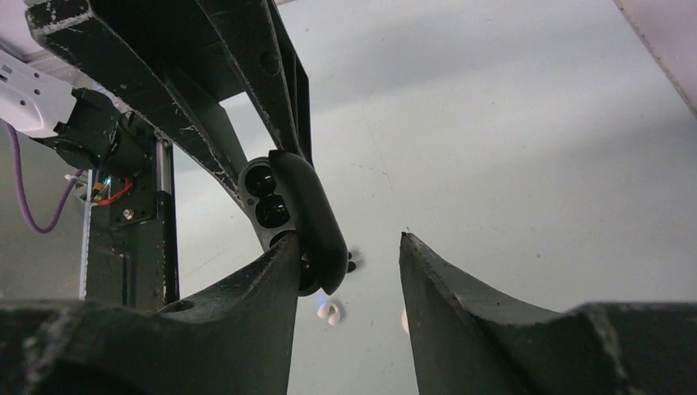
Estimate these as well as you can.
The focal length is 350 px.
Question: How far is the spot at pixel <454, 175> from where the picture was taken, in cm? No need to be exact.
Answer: Approximately 47 centimetres.

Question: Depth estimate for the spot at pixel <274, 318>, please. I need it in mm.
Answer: Somewhere near 95 millimetres.

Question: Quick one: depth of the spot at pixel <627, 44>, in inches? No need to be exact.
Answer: Looks like 19 inches.

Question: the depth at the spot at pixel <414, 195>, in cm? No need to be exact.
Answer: 47 centimetres.

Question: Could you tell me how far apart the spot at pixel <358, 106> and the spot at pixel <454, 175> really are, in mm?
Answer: Estimated: 175 millimetres.

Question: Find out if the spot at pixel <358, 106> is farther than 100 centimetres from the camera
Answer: no

